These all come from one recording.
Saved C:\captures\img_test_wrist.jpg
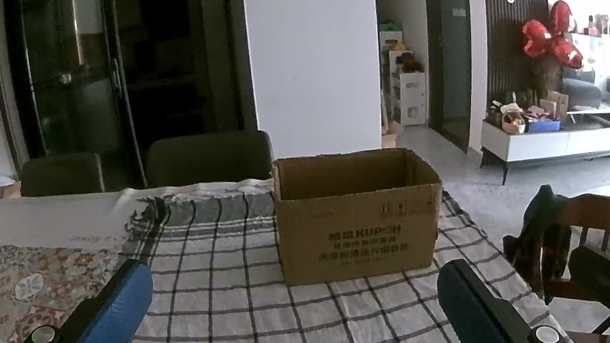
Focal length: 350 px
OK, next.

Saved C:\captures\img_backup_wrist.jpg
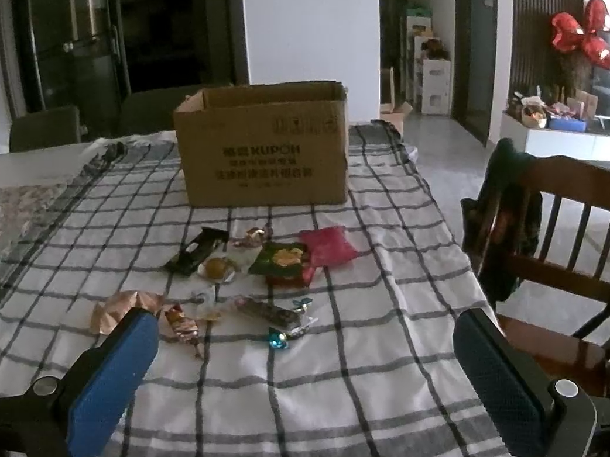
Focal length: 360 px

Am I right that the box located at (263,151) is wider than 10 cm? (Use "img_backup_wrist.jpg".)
yes
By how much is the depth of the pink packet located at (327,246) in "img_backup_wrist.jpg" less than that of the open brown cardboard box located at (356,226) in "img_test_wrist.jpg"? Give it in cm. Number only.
6.5
